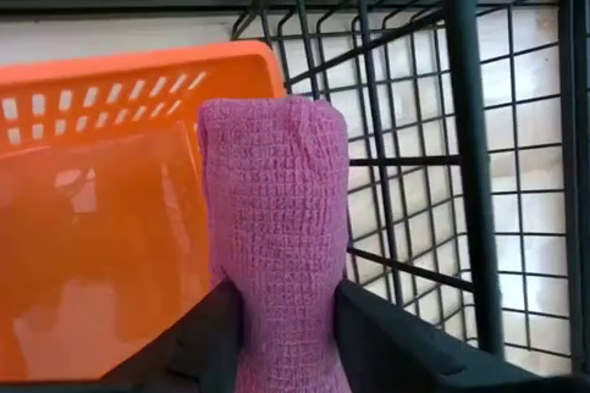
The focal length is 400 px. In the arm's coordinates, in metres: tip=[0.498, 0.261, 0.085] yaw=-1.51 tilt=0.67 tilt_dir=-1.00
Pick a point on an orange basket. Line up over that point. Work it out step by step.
Orange basket: at (31, 219)
Where the gripper would land: (170, 261)
Gap right in the image ≈ -0.054 m
Gap up in the image ≈ 0.020 m
Image right, in the arm's axes = (cos(yaw), sin(yaw)) = (cos(-1.51), sin(-1.51)) = (0.061, -0.998)
Image up, in the arm's axes = (-sin(yaw), cos(yaw)) = (0.998, 0.061)
Move = gap right × image right + gap up × image up = -0.054 × (0.061, -0.998) + 0.020 × (0.998, 0.061) = (0.017, 0.055) m
Target = tip + move = (0.498, 0.261) + (0.017, 0.055) = (0.515, 0.316) m
Distance to move = √(0.017² + 0.055²) = 0.058 m
Lined up to begin with (within 0.02 m)? 0.058 ≥ 0.02, so no
